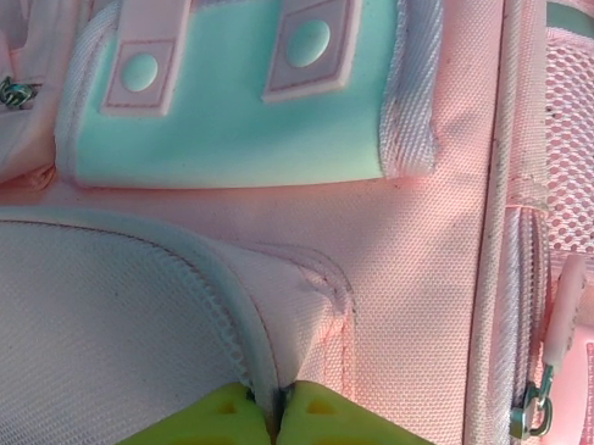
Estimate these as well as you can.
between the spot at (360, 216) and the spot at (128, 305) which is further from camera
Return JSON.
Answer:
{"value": "spot at (360, 216)"}
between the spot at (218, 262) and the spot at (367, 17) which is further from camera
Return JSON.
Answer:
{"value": "spot at (367, 17)"}
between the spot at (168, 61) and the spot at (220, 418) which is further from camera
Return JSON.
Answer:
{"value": "spot at (168, 61)"}
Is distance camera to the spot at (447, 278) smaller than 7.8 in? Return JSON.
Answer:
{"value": true}
